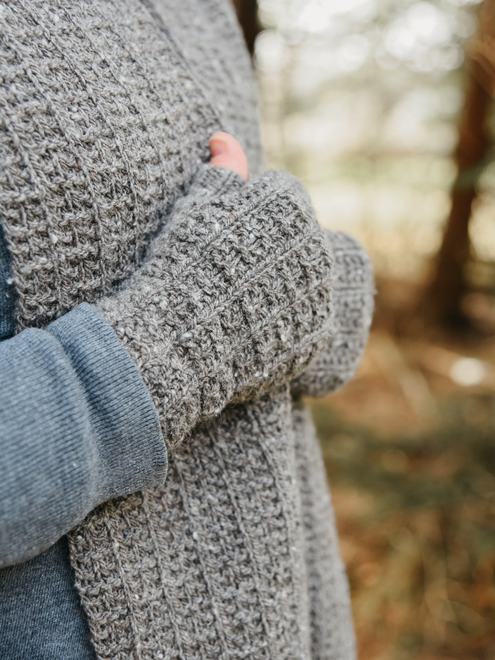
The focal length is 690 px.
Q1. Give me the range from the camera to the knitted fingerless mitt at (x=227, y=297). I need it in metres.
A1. I'd say 0.322 m.

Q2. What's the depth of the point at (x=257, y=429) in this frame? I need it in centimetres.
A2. It's roughly 35.6 cm from the lens.

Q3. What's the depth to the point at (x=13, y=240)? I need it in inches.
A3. I'd say 11.9 in.

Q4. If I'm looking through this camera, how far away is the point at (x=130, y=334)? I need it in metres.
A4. Its depth is about 0.306 m.

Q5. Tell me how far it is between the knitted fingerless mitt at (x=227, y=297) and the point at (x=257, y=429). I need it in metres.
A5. ~0.076 m

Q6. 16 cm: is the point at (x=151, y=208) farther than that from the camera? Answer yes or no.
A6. Yes

